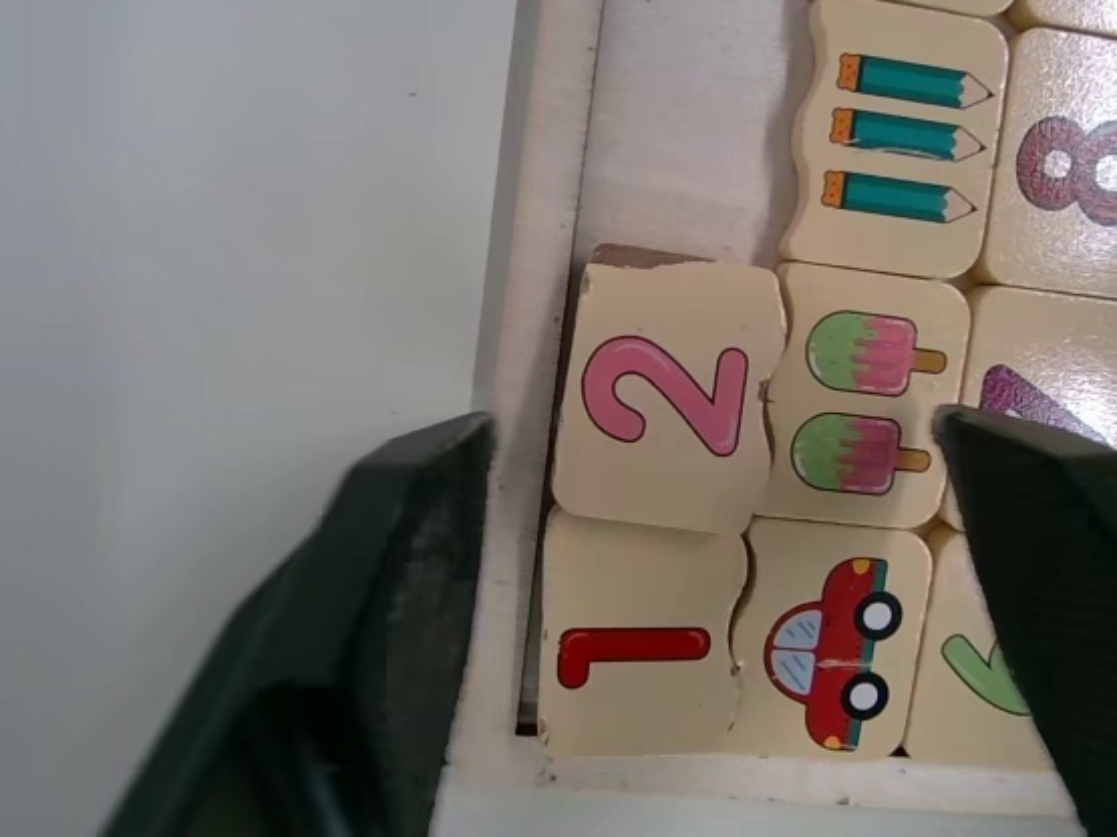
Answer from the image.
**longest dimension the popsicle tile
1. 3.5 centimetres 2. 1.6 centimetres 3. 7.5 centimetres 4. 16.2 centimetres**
1. 3.5 centimetres

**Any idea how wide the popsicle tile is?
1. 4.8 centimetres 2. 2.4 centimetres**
2. 2.4 centimetres

